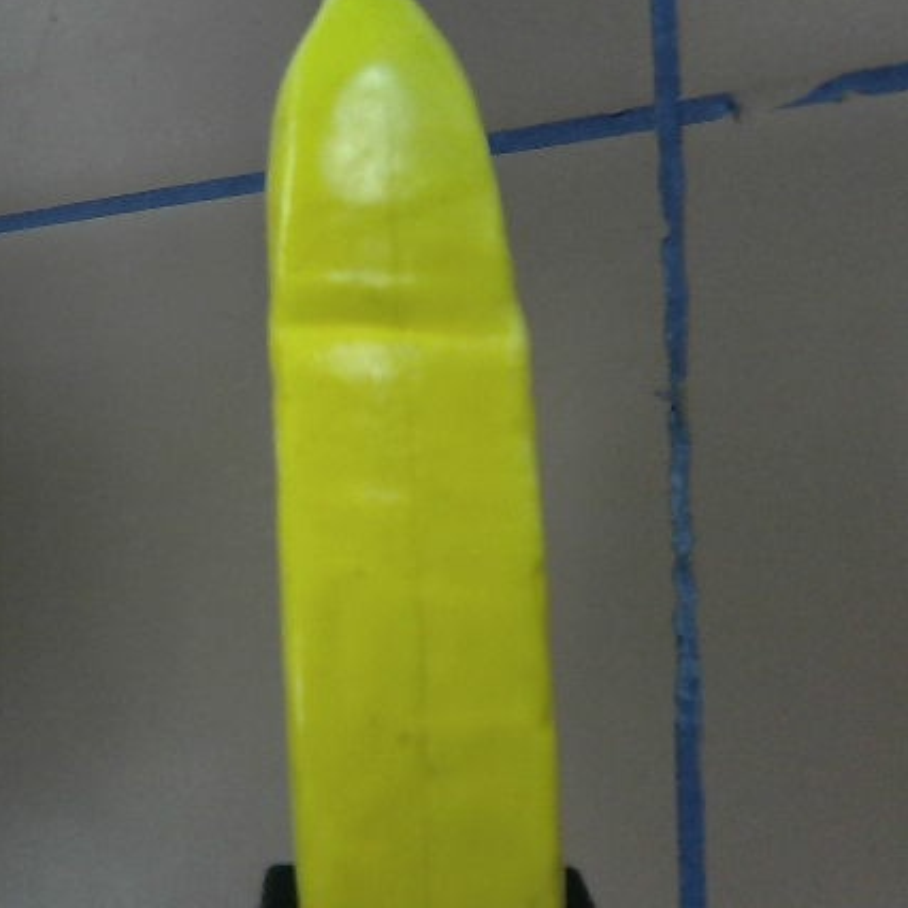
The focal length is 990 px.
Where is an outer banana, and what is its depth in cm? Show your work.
Pixel: (408, 472)
Endpoints: (277, 451), (534, 436)
Span in pixels = √((534 − 277)² + (451 − 436)²) = 257 px
Real span ≈ 3.3 cm
Distance = focal length × real span / span in pixels = 990 × 3.3 / 257 = 12.7 cm
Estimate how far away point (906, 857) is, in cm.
33.7
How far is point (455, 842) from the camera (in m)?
0.118
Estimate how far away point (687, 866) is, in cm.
37.1
